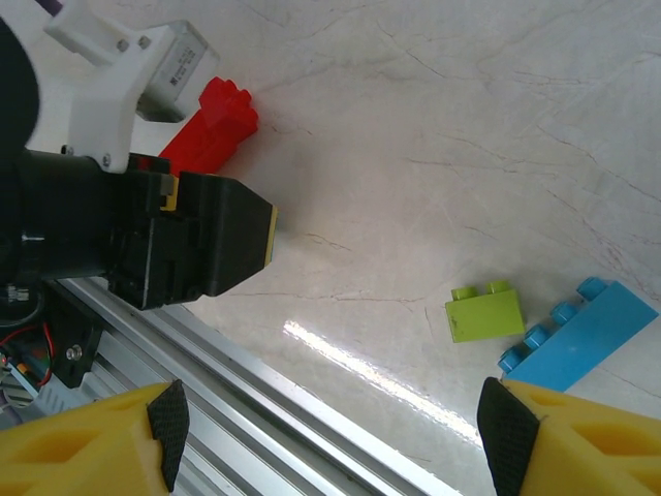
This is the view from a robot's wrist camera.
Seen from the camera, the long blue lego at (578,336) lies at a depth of 16.6 centimeters.
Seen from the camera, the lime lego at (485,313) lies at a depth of 18.3 centimeters.
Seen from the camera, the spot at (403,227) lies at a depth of 23.4 centimeters.
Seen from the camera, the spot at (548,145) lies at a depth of 20.2 centimeters.
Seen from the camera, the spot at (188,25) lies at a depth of 18.8 centimeters.
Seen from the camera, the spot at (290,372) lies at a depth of 26.4 centimeters.
